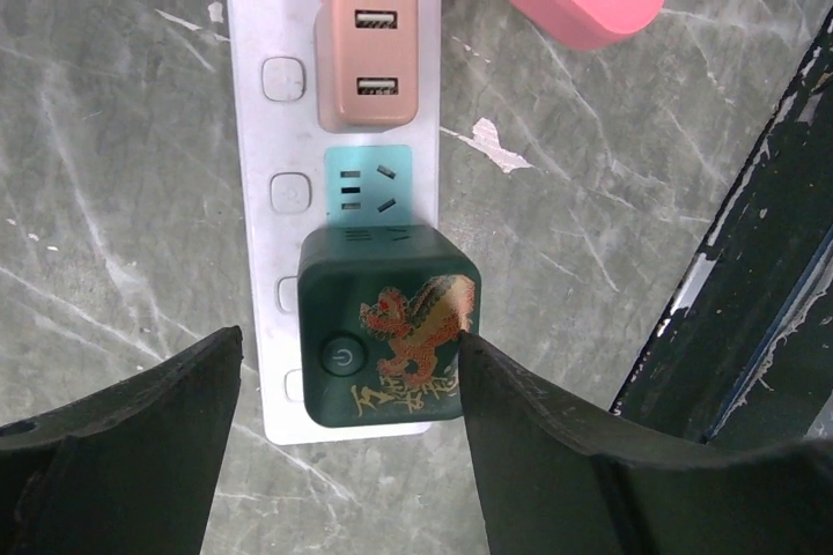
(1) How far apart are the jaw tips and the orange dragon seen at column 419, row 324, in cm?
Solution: 2.2 centimetres, roughly.
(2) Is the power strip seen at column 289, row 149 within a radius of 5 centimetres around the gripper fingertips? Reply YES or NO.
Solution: NO
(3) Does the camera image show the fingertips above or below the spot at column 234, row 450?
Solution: The fingertips appear above the spot at column 234, row 450 in the camera image.
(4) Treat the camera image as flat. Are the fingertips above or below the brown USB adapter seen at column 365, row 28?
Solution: The fingertips appear below the brown USB adapter seen at column 365, row 28 in the camera image.
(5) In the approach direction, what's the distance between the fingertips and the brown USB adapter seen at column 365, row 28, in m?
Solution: About 0.063 metres along the axis.
